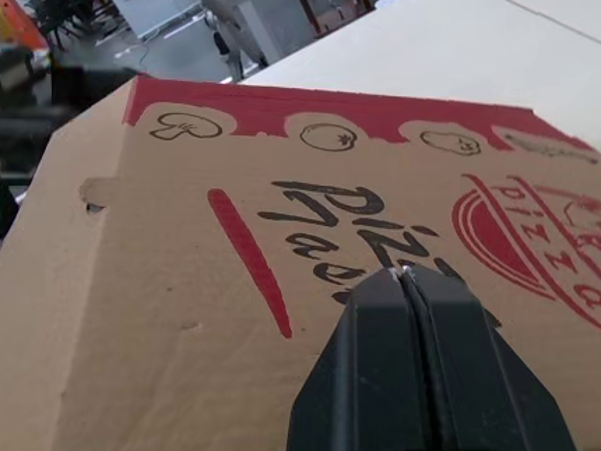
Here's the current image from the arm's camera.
the spot at (515, 254) depth (from camera): 14.7 cm.
nearest to cam (the spot at (515, 397)|the spot at (255, 300)): The spot at (515, 397).
the spot at (197, 138) depth beyond the spot at (467, 264): 4.0 cm.
depth of the spot at (366, 362): 6.6 cm.
depth of the spot at (559, 413): 6.1 cm.
